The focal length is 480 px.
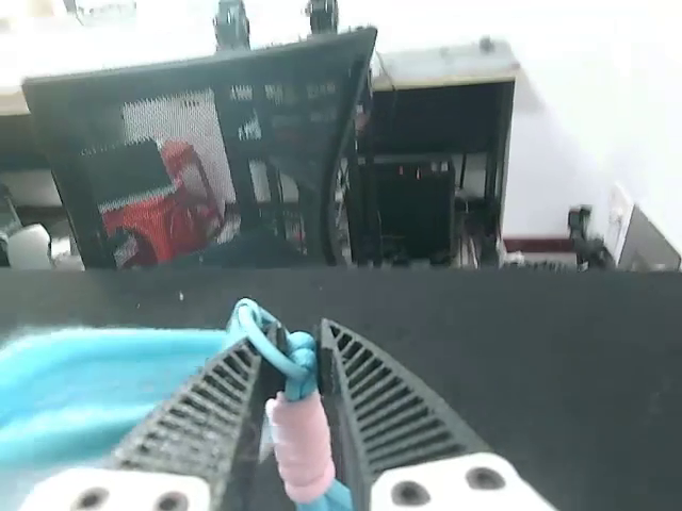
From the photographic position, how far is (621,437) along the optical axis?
0.904 ft

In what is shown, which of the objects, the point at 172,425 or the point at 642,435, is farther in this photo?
the point at 642,435

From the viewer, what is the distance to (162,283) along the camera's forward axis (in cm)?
47.2

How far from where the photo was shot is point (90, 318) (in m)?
0.439

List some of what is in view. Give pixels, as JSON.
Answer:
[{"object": "zip cord", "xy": [286, 357]}]

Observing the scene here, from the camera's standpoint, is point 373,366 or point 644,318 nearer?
point 373,366

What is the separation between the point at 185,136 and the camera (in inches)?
24.80

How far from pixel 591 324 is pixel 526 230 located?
131.2 cm

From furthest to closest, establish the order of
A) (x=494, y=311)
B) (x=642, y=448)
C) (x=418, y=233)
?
(x=418, y=233), (x=494, y=311), (x=642, y=448)

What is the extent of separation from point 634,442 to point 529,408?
0.057m

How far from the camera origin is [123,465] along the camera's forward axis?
0.080 m

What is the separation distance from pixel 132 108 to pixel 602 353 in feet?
1.853

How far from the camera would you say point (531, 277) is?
1.332 feet

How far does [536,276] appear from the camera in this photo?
406 mm

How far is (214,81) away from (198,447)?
0.581 metres

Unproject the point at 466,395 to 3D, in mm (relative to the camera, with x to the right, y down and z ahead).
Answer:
(86, 93, 314)

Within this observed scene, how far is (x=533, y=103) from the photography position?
1.403 m

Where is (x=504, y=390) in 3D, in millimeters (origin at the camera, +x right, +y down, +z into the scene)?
(111, 90, 314)
